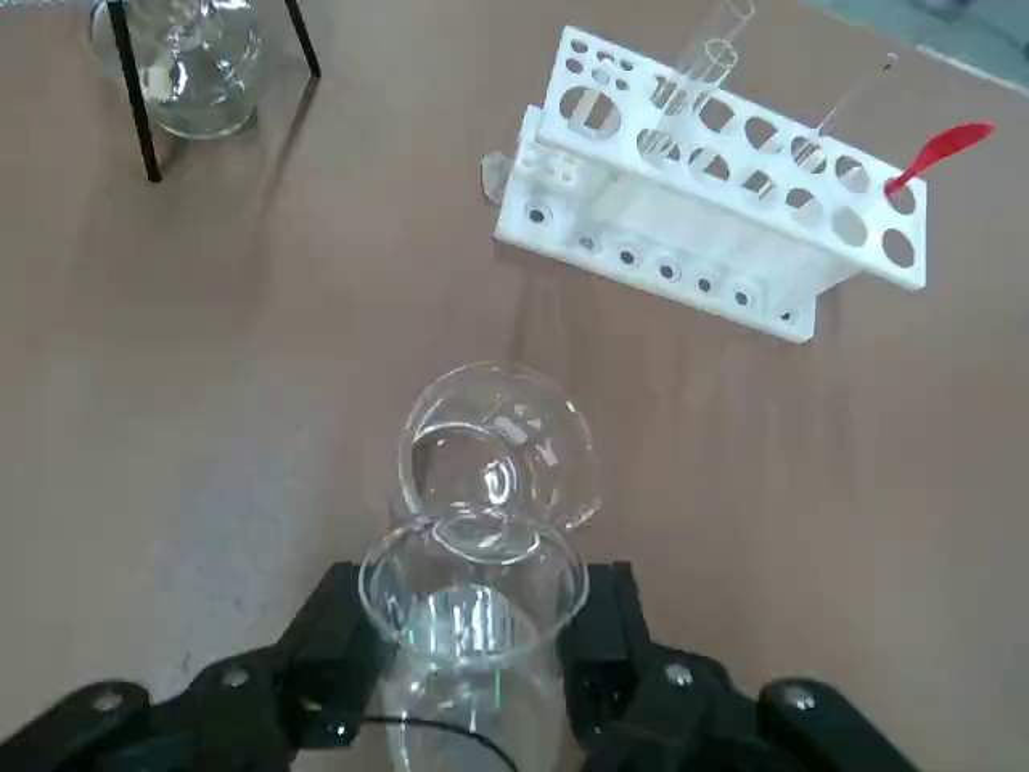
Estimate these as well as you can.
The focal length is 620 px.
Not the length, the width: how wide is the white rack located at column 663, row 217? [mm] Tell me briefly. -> Approximately 120 mm.
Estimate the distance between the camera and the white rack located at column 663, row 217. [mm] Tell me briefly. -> 370 mm or so.
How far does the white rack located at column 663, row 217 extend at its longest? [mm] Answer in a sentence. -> It's about 247 mm long.
